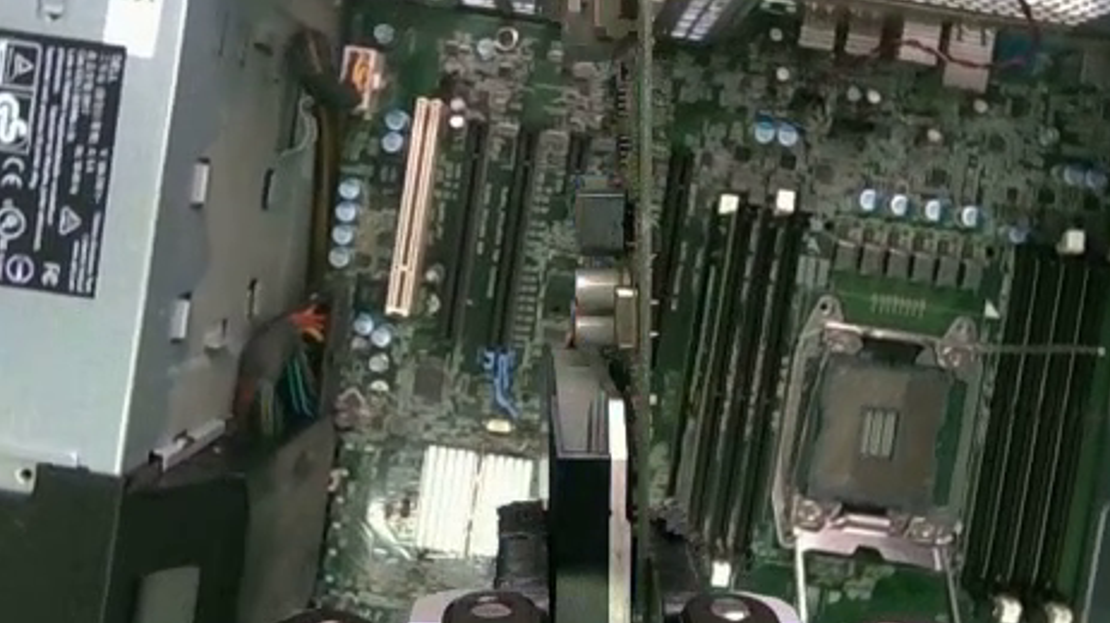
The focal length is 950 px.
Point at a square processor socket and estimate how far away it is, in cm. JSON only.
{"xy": [878, 406], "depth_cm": 38.0}
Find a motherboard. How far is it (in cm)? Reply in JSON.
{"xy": [890, 257], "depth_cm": 37.7}
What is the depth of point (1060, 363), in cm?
37.7
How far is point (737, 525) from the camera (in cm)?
38.1
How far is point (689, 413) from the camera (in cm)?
38.2
